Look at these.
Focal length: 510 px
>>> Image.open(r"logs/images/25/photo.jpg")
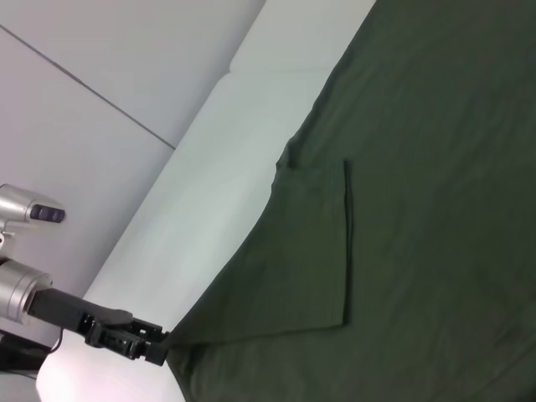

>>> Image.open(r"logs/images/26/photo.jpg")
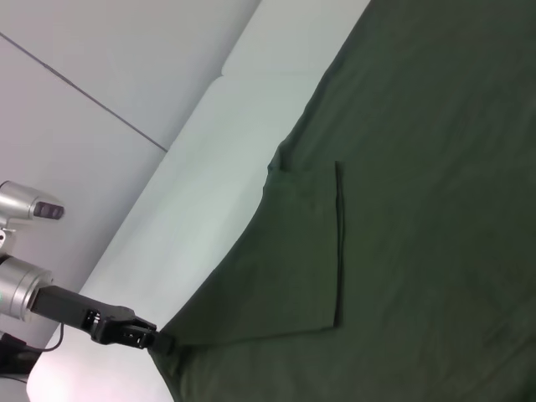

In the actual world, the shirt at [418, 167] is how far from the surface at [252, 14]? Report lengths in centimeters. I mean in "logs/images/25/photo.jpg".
about 57.5 centimeters
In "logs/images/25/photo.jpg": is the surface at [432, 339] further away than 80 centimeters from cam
no
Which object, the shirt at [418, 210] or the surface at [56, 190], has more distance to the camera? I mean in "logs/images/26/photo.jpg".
the surface at [56, 190]
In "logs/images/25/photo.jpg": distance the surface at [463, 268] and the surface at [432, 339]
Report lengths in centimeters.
about 5.8 centimeters
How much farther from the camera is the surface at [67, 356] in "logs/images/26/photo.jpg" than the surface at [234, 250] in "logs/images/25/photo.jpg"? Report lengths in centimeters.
14.2 centimeters
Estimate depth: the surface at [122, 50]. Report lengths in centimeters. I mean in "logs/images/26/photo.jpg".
about 81.0 centimeters
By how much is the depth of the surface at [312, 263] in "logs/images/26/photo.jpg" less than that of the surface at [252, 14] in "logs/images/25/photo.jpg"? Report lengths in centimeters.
43.2 centimeters
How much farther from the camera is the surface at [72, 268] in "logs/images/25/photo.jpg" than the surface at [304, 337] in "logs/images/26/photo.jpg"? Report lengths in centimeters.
40.1 centimeters
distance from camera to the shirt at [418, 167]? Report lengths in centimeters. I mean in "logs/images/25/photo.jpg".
about 45.7 centimeters
